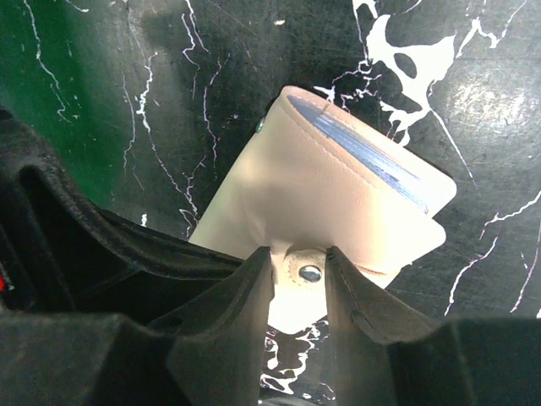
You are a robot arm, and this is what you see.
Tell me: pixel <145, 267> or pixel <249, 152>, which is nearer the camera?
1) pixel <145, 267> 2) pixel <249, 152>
1)
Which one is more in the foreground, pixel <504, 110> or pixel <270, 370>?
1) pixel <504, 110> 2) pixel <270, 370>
1)
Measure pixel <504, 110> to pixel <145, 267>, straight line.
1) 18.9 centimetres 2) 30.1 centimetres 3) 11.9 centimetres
3)
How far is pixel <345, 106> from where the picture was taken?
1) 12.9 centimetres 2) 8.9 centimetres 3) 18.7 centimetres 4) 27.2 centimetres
1)
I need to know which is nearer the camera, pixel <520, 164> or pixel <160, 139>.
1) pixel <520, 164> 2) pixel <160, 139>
1)
